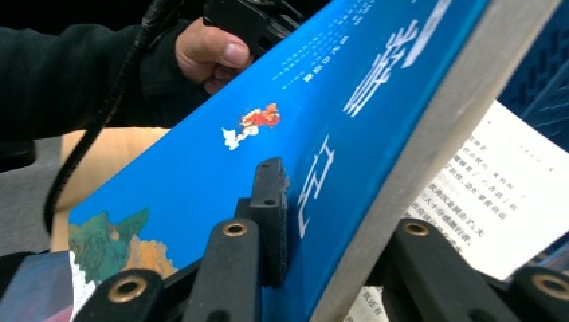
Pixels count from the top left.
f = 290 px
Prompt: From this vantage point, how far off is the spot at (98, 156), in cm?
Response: 40.2 centimeters from the camera.

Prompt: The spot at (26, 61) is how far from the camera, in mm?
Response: Roughly 258 millimeters from the viewpoint.

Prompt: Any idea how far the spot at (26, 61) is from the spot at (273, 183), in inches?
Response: Estimated: 11.7 inches.

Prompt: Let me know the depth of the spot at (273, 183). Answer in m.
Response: Estimated at 0.088 meters.

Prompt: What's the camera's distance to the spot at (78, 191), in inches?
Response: The camera is 13.6 inches from the spot at (78, 191).

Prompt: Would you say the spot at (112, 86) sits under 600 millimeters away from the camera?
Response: yes

